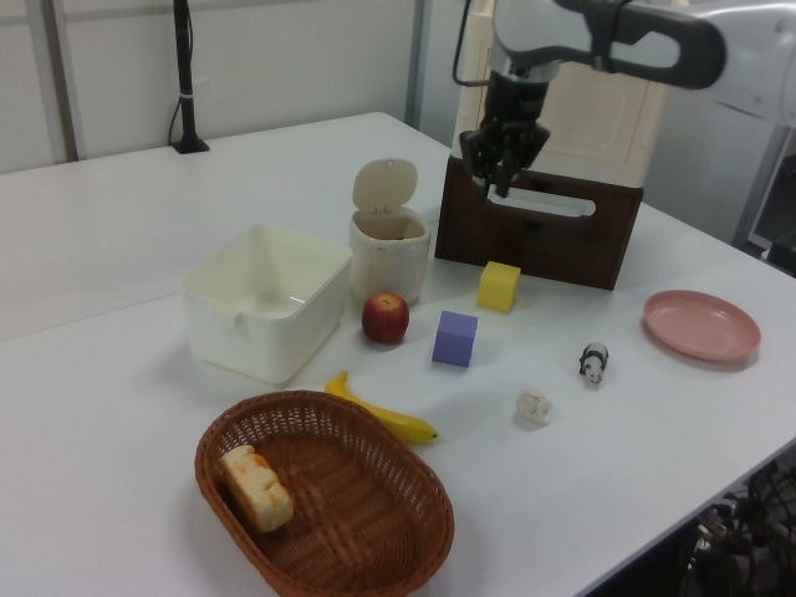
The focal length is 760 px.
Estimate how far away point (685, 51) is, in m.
0.657
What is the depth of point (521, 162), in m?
1.039
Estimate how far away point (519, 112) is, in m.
0.944
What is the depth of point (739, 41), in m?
0.641
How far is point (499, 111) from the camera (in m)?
0.952
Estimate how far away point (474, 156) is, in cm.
98.2
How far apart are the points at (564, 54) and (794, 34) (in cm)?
20.5
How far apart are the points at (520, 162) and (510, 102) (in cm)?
11.1
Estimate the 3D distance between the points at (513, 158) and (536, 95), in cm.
10.8
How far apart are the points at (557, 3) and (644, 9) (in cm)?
8.7
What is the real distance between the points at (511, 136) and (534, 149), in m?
0.051
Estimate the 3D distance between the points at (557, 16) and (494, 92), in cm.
21.7
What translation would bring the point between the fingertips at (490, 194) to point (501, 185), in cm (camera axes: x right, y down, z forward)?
1.6, -1.2, -0.1
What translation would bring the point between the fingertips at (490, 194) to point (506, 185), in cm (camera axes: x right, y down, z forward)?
2.1, -1.1, -1.0
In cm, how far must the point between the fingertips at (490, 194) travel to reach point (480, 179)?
4.2
